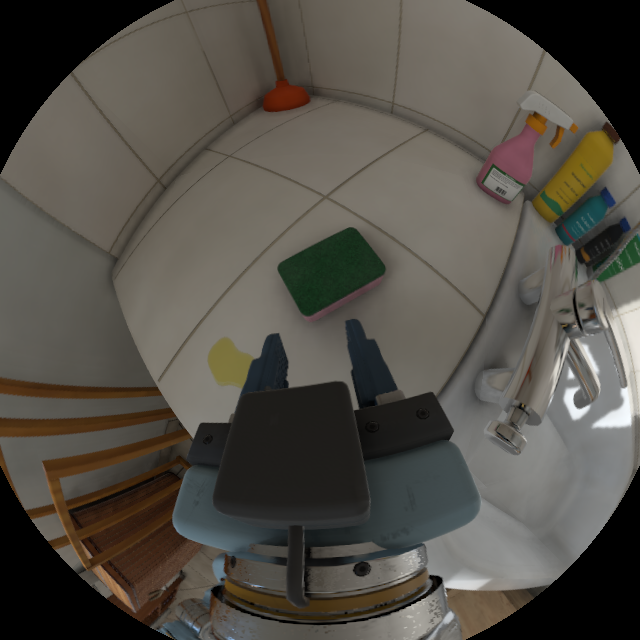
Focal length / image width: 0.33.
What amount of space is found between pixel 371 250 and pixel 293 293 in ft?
0.292

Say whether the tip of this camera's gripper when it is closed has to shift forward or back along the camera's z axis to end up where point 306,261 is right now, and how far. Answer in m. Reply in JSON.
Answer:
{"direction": "forward", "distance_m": 0.047}

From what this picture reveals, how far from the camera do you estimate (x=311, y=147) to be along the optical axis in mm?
294

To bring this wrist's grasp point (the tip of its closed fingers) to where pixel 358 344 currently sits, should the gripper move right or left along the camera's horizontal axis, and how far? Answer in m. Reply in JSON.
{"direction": "right", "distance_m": 0.026}

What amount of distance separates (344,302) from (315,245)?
0.066 m

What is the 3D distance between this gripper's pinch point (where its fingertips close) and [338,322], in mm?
67

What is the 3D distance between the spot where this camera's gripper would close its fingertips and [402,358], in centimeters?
10.3

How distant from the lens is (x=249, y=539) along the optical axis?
3.1 centimetres

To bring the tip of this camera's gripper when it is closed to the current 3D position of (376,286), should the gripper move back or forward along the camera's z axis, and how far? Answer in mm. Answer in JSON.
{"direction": "forward", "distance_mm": 67}

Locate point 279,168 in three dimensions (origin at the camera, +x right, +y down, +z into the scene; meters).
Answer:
(-0.067, -0.252, 0.285)

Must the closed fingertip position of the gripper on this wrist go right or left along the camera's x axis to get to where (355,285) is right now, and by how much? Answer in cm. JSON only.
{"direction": "right", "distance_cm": 3.7}

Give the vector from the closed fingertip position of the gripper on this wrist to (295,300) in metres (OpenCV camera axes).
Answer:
(-0.019, -0.035, 0.039)

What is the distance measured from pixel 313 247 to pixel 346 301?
0.213 ft

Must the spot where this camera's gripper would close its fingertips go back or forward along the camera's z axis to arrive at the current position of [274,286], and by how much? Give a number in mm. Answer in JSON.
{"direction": "forward", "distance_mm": 78}

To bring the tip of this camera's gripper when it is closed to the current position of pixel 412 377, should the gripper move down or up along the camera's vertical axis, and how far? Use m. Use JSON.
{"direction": "down", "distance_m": 0.043}

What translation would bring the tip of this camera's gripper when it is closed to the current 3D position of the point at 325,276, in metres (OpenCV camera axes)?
(0.009, -0.058, 0.042)

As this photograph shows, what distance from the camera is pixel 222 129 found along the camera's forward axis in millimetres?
343

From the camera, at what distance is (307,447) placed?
0.124 ft

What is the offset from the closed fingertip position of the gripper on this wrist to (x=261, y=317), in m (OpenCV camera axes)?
(-0.061, -0.019, 0.071)

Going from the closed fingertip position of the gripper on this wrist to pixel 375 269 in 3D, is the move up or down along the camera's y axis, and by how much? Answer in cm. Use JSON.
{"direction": "up", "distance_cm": 6.6}
